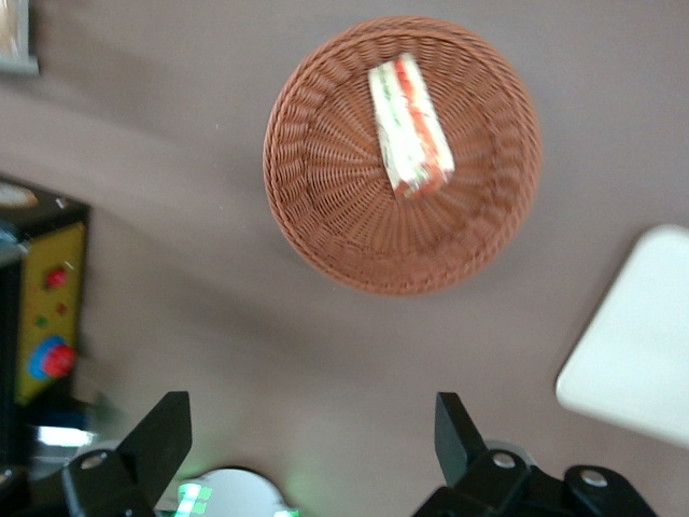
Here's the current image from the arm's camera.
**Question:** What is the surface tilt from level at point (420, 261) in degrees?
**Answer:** ~50 degrees.

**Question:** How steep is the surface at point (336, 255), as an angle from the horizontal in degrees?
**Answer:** ~57 degrees.

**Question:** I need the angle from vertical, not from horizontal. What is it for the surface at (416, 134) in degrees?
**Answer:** ~49 degrees.

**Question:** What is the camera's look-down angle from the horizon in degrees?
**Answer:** ~71 degrees.

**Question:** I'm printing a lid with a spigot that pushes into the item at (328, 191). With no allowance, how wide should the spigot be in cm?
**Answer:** ~27 centimeters.

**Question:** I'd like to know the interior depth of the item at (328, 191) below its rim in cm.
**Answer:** ~5 centimeters.

